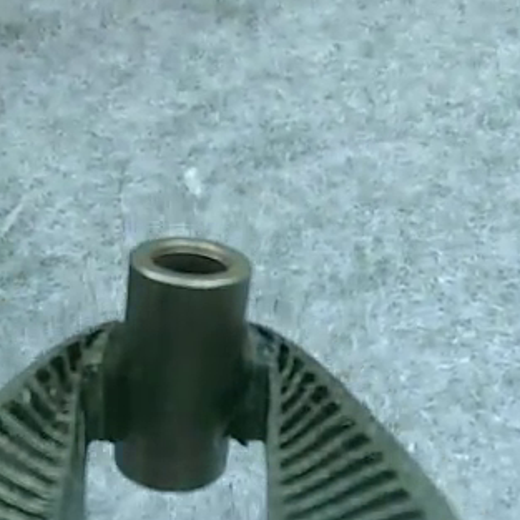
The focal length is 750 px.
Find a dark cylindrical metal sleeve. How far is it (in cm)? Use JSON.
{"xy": [183, 351], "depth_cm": 10.4}
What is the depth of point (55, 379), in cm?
10.5
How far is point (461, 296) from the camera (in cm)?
21.0
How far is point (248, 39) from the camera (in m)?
0.239
